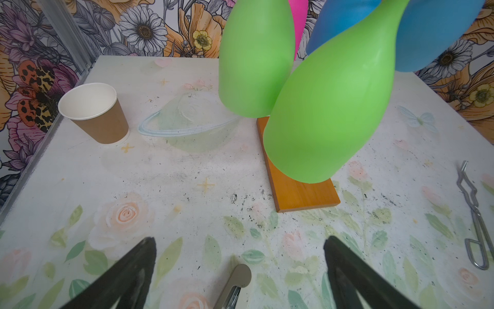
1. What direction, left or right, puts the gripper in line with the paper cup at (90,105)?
left
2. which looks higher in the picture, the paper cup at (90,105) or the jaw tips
the paper cup at (90,105)
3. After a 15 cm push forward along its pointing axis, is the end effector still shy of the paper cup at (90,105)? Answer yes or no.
yes
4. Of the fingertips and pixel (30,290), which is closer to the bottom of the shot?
pixel (30,290)
